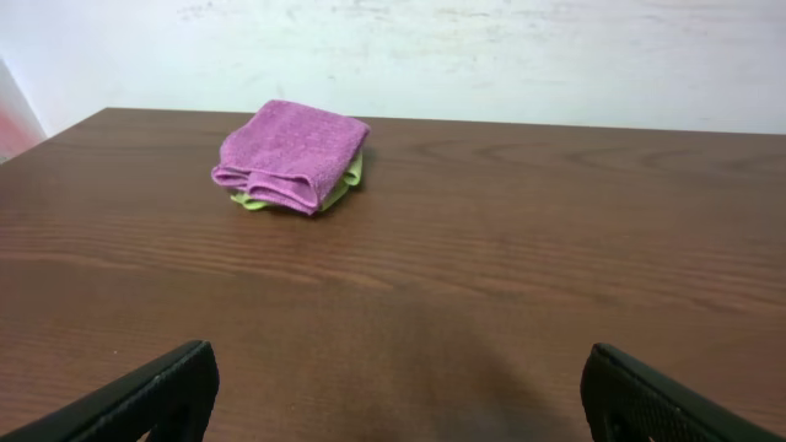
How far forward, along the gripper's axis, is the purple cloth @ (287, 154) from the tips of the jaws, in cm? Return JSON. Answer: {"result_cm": 31.6}
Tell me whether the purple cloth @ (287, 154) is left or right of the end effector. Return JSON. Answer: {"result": "left"}
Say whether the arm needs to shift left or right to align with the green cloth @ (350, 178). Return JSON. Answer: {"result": "left"}
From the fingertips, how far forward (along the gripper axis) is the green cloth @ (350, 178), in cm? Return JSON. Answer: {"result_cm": 32.4}
